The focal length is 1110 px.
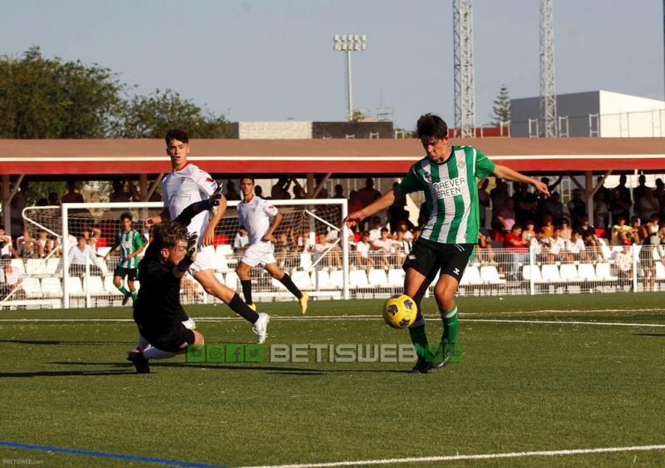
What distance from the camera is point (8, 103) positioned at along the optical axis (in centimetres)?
6531

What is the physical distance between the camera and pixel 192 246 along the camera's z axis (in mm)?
8000

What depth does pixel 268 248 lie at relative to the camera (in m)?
16.5

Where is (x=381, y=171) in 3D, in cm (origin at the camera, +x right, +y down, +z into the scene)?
(120, -151, 2686)

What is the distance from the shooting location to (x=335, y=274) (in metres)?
22.9

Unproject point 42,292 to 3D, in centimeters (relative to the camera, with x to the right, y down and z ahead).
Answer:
(-562, 113, 2153)

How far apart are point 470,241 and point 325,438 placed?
11.6ft

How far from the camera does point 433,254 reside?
30.5 feet

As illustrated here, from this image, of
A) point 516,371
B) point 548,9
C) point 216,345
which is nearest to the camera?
point 516,371

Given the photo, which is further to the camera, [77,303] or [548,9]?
[548,9]

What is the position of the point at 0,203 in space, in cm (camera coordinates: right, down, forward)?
(-807, -75, 2695)

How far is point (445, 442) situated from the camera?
5988 millimetres

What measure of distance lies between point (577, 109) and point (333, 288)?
51.0m

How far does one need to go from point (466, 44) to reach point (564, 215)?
33.9 meters

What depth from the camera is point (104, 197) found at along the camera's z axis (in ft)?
254

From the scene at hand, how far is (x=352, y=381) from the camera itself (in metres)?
8.51

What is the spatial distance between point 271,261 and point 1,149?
37.8 feet

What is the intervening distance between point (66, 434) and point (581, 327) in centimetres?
845

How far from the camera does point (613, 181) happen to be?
50750 mm

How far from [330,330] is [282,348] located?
2.50 metres

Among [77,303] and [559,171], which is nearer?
[77,303]

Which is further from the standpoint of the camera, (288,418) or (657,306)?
(657,306)

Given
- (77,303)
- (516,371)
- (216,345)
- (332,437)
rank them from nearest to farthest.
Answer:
(332,437)
(516,371)
(216,345)
(77,303)
